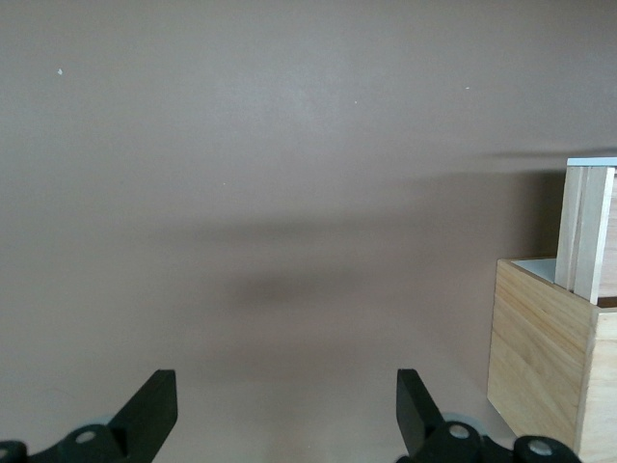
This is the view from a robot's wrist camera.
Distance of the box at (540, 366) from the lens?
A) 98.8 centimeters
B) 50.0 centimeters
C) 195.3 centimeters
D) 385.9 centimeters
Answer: B
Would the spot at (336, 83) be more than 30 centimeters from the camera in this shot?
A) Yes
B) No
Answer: A
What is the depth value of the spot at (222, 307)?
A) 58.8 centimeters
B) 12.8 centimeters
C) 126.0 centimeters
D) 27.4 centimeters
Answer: A
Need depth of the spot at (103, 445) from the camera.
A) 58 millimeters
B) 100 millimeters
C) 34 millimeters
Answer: B
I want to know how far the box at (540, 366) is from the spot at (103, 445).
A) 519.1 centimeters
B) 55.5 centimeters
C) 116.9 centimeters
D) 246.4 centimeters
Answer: B
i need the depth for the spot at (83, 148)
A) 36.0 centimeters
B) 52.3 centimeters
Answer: B
